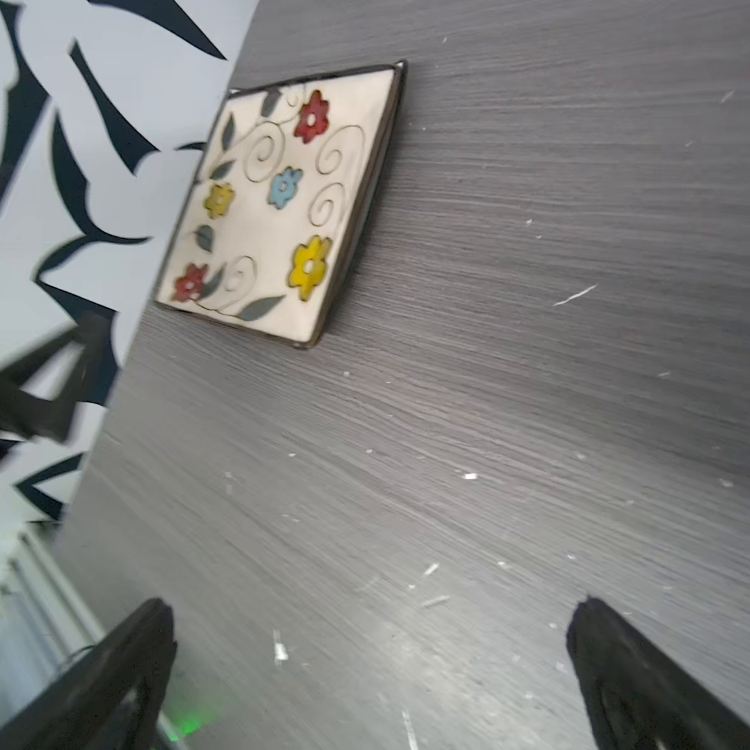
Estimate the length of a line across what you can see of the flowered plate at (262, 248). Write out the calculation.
Physical size ≈ 20.9 cm
Opposite edges: (237, 326), (318, 76)
Size in the image = √((318 - 237)² + (326 - 76)²) = 263 px
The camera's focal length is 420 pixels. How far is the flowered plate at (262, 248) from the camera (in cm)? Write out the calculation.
Depth = focal length × physical size / size in the image = 420 × 20.9 / 263 = 33.4 cm
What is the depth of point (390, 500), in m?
0.276
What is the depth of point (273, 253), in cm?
34.7
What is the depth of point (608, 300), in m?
0.236
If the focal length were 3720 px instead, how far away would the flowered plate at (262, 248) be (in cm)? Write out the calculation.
Depth = focal length × physical size / size in the image = 3720 × 20.9 / 263 = 295.6 cm
